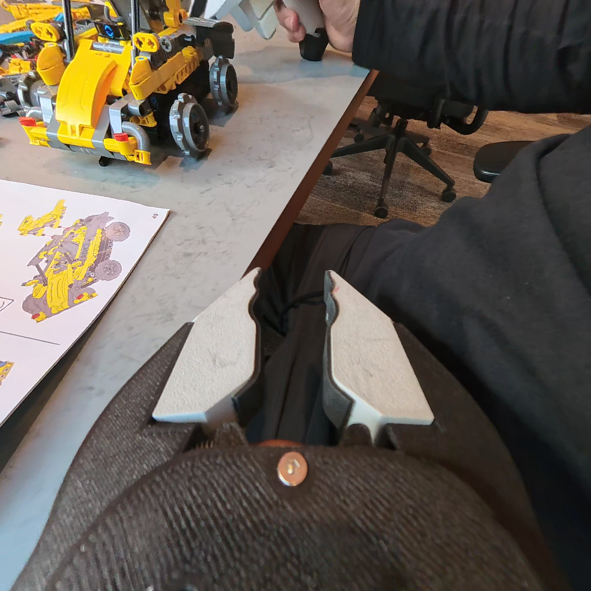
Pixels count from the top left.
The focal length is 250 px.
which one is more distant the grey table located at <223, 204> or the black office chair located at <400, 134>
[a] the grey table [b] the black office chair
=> b
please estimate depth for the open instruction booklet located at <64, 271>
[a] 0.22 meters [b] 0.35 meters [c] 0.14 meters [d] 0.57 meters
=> c
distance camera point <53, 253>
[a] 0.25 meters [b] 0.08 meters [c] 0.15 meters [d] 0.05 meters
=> c
